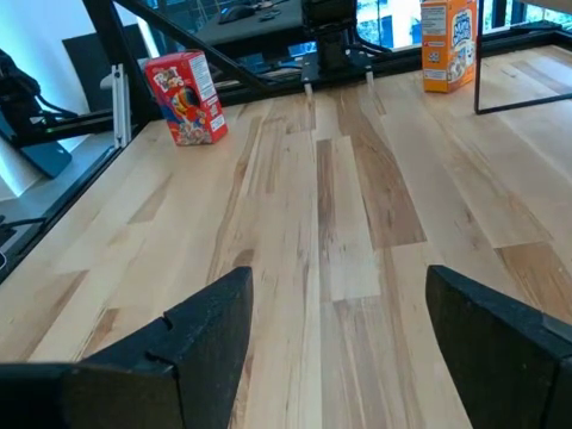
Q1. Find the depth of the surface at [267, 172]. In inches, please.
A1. 18.4 in.

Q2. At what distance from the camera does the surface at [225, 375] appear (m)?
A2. 0.083 m.

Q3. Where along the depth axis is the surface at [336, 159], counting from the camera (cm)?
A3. 45.4 cm.

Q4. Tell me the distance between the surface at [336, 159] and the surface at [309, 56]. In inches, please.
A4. 16.0 in.

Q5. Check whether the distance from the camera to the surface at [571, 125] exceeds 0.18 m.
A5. Yes.

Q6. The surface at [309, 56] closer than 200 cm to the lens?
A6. Yes.

